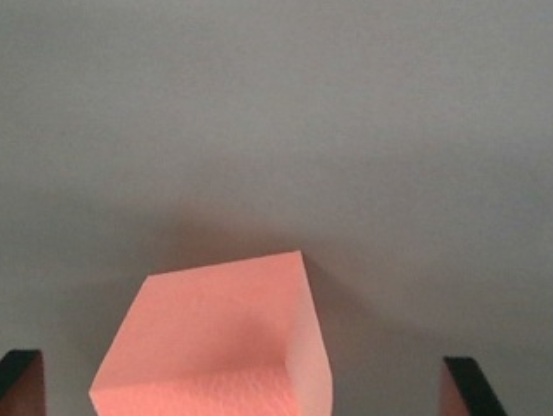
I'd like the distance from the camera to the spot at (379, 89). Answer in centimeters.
22.1 cm
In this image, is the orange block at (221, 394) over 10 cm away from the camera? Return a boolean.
true
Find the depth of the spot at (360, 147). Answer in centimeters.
23.0 cm
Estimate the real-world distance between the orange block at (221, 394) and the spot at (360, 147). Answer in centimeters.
9.6 cm
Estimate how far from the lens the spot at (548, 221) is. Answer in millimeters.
236 mm
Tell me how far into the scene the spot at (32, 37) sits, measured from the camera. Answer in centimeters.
22.4 cm
